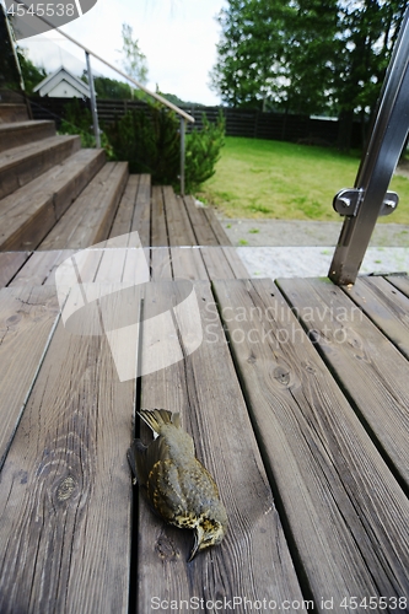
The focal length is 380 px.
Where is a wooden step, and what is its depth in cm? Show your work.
Location: (90, 211)
Opposite edges: (60, 248), (127, 162)
Size in pixels = √((127 − 60)² + (248 − 162)²) = 109 px
Actual size ≈ 70.6 cm
Depth = focal length × actual size ÷ size in pixels = 380 × 70.6 ÷ 109 = 246.1 cm
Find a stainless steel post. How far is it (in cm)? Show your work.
Location: (93, 103)
Opposite edges: (87, 52), (98, 147)
Size in pixels = √((98 − 87)² + (147 − 52)²) = 96 px
Actual size ≈ 81.6 cm
Depth = focal length × actual size ÷ size in pixels = 380 × 81.6 ÷ 96 = 323.0 cm
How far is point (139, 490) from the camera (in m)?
0.787
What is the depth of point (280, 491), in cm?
80.3
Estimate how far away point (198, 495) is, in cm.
75.1
